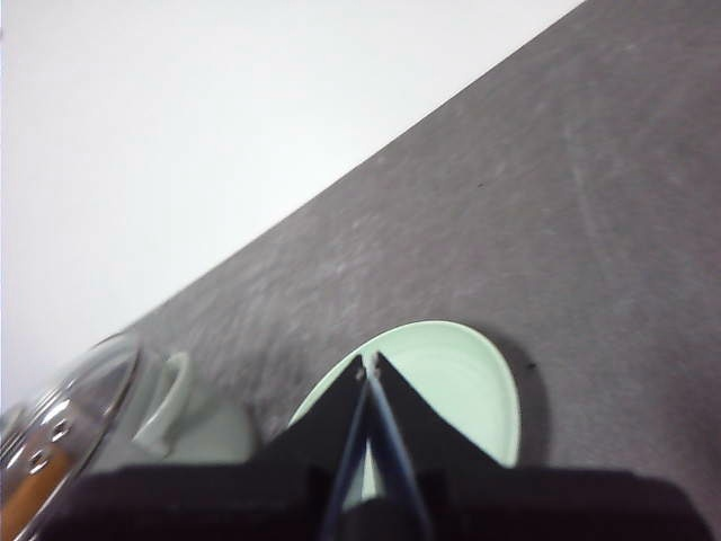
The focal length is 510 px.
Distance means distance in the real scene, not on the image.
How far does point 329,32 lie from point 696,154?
20.51 inches

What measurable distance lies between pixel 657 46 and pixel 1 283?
1164 millimetres

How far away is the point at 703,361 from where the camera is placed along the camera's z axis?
0.835ft

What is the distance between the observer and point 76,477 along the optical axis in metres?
0.299

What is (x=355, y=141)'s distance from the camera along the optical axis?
0.804 meters

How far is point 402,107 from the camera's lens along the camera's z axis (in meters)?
0.768

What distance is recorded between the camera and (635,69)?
1.571 feet

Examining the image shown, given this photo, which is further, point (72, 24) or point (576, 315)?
point (72, 24)

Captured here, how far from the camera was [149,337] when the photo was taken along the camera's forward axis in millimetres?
914

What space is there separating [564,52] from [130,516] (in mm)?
676

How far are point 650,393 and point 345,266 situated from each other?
382 millimetres

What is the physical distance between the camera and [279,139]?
809 mm

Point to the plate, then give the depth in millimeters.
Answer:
(473, 384), 330 millimeters

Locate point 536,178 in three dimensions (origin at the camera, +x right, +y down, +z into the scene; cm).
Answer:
(15.1, -8.2, 46.1)

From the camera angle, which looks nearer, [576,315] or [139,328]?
[576,315]

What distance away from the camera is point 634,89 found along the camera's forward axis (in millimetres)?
456

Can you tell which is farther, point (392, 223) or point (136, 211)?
point (136, 211)

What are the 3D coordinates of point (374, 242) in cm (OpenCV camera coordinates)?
(0.6, -3.0, 58.8)
